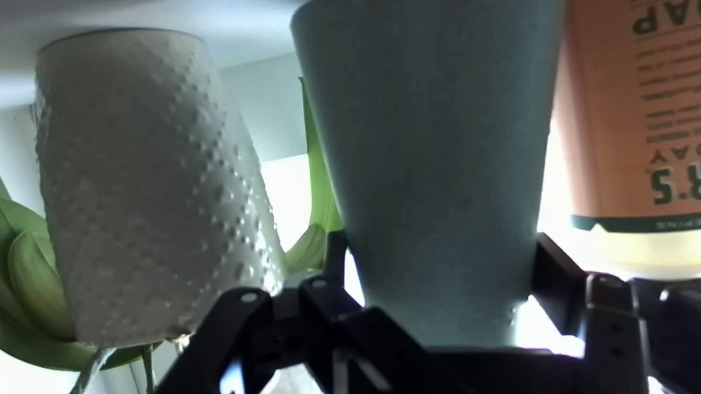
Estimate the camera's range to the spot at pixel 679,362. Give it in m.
0.112 metres

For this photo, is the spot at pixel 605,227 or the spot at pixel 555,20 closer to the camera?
the spot at pixel 555,20

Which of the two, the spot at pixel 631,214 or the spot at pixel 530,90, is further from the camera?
the spot at pixel 631,214

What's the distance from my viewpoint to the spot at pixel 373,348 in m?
0.087 metres

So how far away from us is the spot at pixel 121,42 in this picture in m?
0.150 metres

